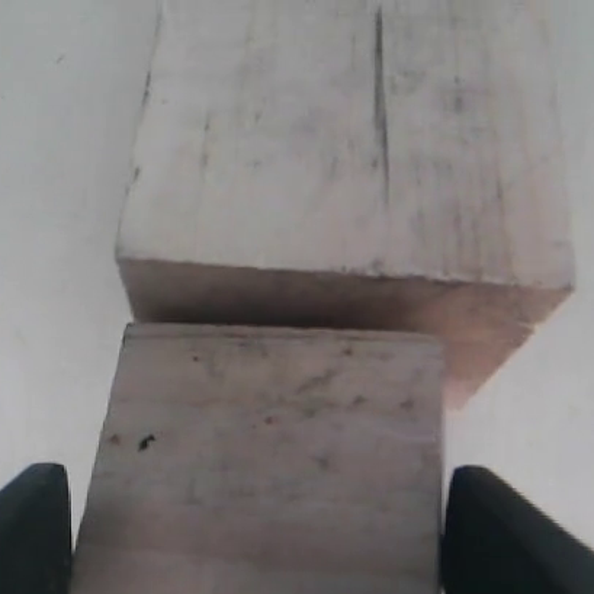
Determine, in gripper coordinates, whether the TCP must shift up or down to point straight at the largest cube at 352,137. The gripper should go up.
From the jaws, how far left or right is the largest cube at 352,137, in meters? 0.018 m to the right.
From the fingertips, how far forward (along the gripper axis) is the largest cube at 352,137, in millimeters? About 30 mm along the axis.
